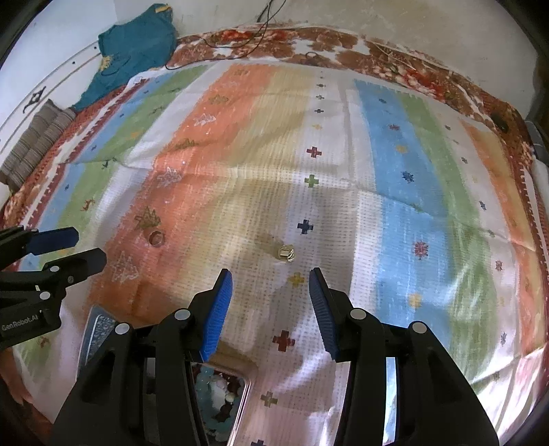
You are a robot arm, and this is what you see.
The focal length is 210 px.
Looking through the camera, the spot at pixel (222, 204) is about 24 centimetres away.
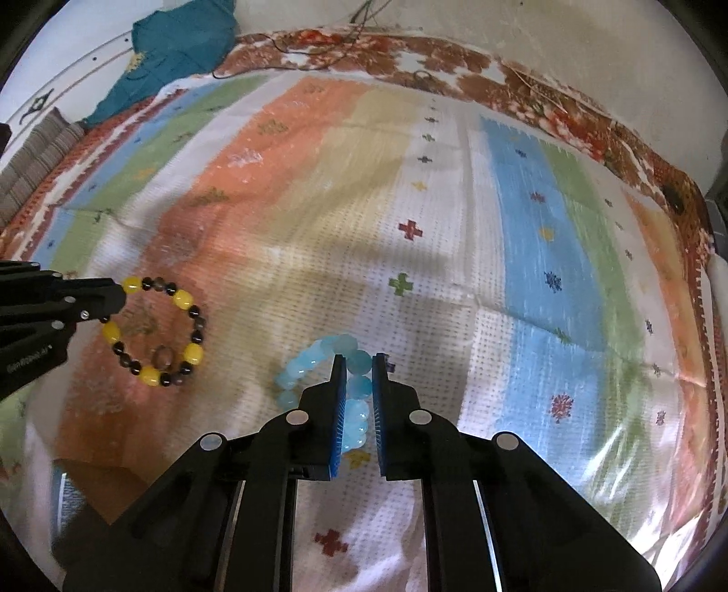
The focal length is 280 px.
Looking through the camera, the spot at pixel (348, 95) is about 36 centimetres away.
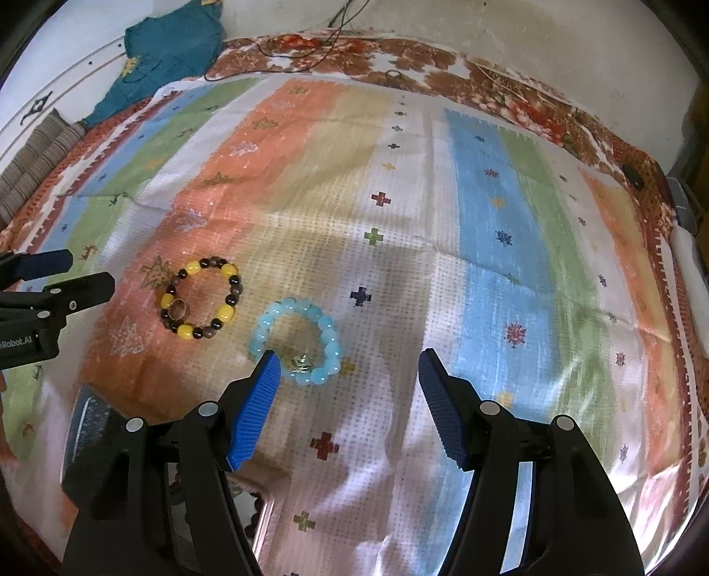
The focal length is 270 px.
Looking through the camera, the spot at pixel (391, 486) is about 15 centimetres away.
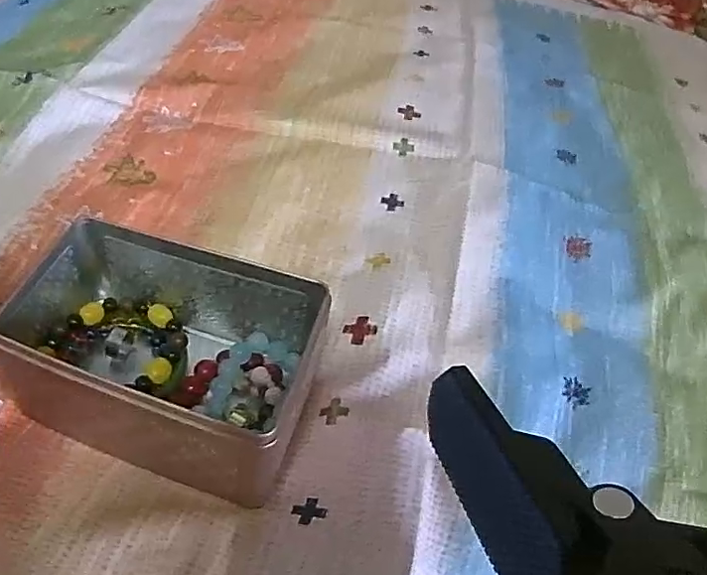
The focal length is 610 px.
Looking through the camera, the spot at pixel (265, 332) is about 33 centimetres away.
